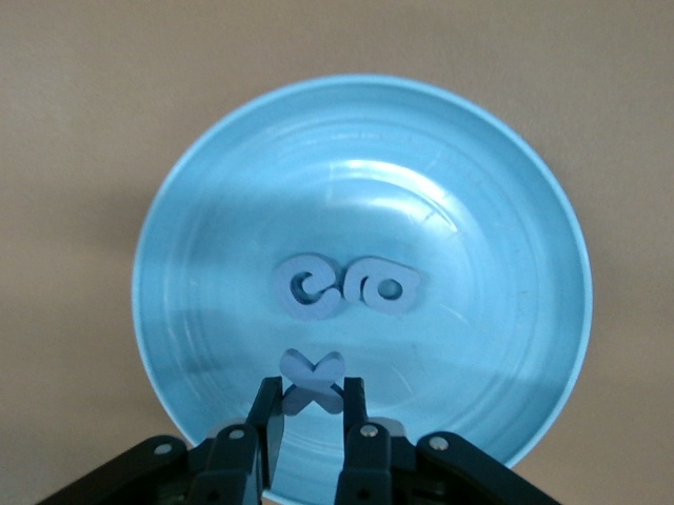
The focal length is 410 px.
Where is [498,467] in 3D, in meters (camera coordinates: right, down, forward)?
(0.039, 0.053, 0.099)

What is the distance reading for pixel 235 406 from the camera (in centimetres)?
20.1

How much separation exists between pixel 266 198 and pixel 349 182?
39 millimetres

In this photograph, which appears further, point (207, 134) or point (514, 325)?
point (514, 325)

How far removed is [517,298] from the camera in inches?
7.39

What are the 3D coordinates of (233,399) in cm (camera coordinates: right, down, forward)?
(-5.3, 7.2, 20.1)

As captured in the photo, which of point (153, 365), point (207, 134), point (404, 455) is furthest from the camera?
point (153, 365)

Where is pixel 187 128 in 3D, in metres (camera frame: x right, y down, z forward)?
(-0.071, -0.059, 0.190)

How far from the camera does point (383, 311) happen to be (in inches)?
7.43

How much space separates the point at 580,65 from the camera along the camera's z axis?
17.7cm

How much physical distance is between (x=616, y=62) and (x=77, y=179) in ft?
0.83

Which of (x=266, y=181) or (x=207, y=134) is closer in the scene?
(x=207, y=134)

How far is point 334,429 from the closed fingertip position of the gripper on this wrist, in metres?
0.05

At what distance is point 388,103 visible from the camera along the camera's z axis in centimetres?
16.9

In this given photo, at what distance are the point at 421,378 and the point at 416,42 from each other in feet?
0.51

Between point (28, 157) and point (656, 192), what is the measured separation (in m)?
0.30

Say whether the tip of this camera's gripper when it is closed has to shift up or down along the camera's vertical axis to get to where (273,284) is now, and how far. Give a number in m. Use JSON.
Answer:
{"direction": "up", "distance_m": 0.046}

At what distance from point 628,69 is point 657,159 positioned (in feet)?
0.14

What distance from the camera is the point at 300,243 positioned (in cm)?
19.3

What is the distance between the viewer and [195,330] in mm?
194

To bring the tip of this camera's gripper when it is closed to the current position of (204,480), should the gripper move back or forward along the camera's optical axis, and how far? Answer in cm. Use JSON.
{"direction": "back", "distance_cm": 7.3}

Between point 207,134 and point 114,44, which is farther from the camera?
point 114,44

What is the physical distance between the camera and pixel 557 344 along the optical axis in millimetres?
179

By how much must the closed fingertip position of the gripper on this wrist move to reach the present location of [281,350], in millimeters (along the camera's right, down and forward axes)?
(-18, -12, 37)

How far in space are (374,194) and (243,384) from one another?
0.372ft

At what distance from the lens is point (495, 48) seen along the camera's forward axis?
178 mm

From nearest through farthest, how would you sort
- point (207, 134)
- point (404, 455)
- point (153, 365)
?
point (404, 455)
point (207, 134)
point (153, 365)
